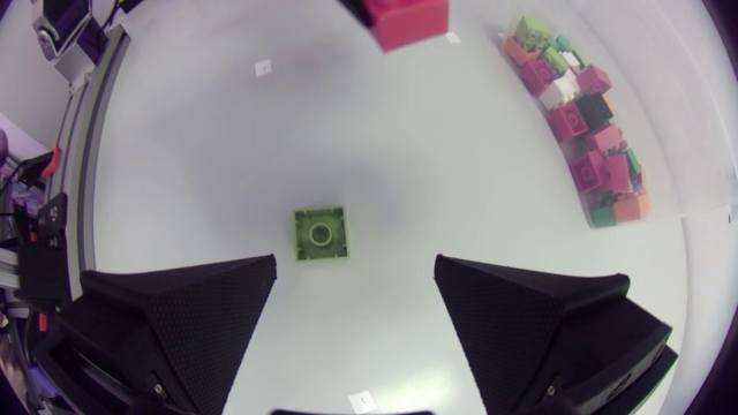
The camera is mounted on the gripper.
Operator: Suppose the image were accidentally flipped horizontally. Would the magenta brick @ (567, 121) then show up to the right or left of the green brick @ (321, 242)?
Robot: left
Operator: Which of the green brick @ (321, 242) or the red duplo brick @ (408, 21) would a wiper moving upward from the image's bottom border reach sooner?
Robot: the green brick
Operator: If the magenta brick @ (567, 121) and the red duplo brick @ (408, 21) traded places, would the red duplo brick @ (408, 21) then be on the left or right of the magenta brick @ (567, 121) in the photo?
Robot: right
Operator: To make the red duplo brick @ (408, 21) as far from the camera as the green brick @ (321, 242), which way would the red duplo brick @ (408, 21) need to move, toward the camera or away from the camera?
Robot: away from the camera
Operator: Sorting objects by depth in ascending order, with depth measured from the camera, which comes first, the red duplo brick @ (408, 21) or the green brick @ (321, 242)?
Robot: the red duplo brick
